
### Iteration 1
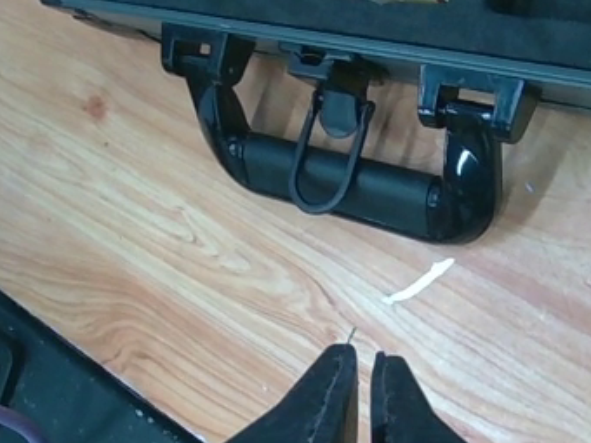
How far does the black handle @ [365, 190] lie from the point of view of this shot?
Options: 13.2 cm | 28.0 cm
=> 28.0 cm
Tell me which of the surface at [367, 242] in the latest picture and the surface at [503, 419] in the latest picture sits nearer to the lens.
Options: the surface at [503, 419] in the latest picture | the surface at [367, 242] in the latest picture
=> the surface at [503, 419] in the latest picture
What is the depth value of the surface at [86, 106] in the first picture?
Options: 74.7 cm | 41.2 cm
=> 41.2 cm

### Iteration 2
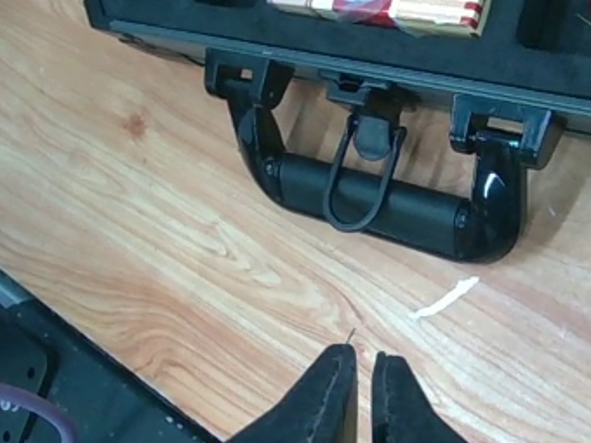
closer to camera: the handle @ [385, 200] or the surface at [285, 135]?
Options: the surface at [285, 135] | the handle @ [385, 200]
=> the handle @ [385, 200]
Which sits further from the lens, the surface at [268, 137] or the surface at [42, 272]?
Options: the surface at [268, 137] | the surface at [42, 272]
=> the surface at [42, 272]
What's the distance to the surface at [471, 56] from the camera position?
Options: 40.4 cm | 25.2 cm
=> 25.2 cm

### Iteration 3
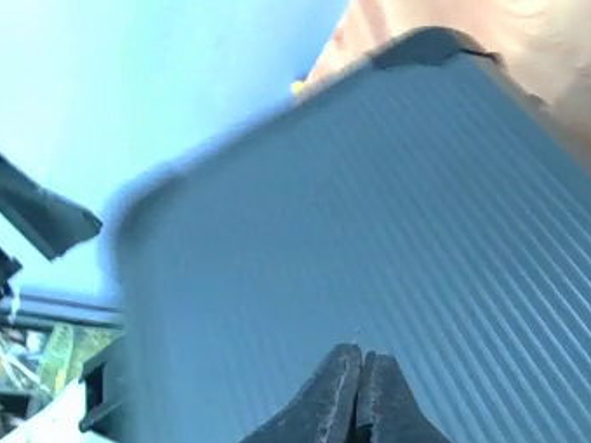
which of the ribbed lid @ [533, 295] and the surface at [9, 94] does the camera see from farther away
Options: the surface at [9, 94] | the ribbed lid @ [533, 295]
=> the surface at [9, 94]
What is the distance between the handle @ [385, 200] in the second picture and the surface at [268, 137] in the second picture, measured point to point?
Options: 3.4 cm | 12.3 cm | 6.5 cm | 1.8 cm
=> 6.5 cm
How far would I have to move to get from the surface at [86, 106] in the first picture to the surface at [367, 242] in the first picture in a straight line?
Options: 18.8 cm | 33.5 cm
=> 18.8 cm
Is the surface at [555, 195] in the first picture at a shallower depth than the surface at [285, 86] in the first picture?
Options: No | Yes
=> Yes
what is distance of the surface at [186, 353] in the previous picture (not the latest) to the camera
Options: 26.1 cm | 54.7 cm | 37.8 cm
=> 37.8 cm
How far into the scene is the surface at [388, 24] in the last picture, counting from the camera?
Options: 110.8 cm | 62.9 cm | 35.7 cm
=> 62.9 cm
